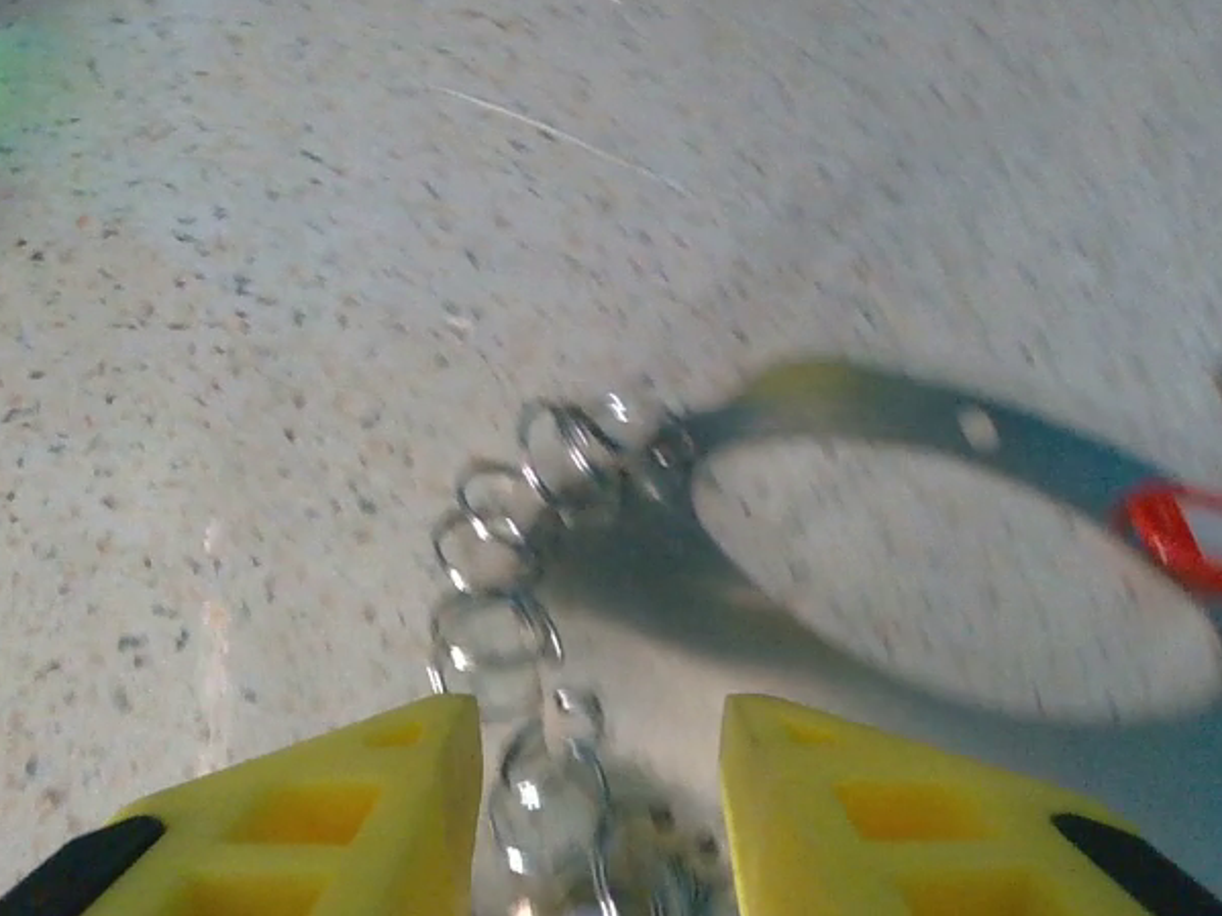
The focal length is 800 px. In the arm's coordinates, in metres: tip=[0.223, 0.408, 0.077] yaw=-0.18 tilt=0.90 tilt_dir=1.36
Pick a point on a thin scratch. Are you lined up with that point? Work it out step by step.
Thin scratch: at (492, 107)
Going straight down, the gripper lands at: (585, 763)
Offset right in the picture ~ -0.025 m
Offset up in the picture ~ 0.168 m
Picture right, in the arm's axes = (cos(yaw), sin(yaw)) = (cos(-0.18), sin(-0.18)) = (0.984, -0.179)
Picture up, in the arm's axes = (-sin(yaw), cos(yaw)) = (0.179, 0.984)
Move = offset right * picture right + offset up * picture up = -0.025 * (0.984, -0.179) + 0.168 * (0.179, 0.984) = (0.005, 0.170) m
Goal = tip + move = (0.223, 0.408) + (0.005, 0.170) = (0.228, 0.578) m
Length of the move = sqrt(0.005**2 + 0.170**2) = 0.170 m
Lined up (within 0.02 m)? 0.170 >= 0.02, so no
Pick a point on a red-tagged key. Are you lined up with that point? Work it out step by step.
Red-tagged key: at (1186, 529)
Going straight down, the gripper lands at: (585, 763)
Offset right in the picture ~ 0.132 m
Offset up in the picture ~ 0.045 m
Picture right, in the arm's axes = (cos(yaw), sin(yaw)) = (cos(-0.18), sin(-0.18)) = (0.984, -0.179)
Picture up, in the arm's axes = (-sin(yaw), cos(yaw)) = (0.179, 0.984)
Move = offset right * picture right + offset up * picture up = 0.132 * (0.984, -0.179) + 0.045 * (0.179, 0.984) = (0.138, 0.021) m
Goal = tip + move = (0.223, 0.408) + (0.138, 0.021) = (0.361, 0.429) m
Length of the move = sqrt(0.138**2 + 0.021**2) = 0.140 m
Lined up (within 0.02 m)? 0.140 >= 0.02, so no
